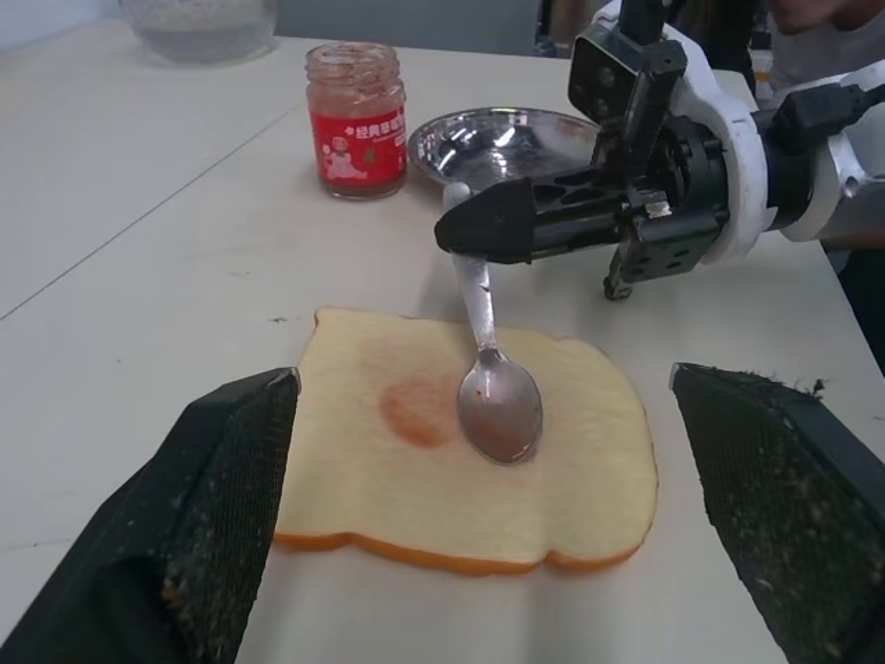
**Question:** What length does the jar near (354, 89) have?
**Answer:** 89 mm

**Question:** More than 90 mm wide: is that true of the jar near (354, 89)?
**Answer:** no

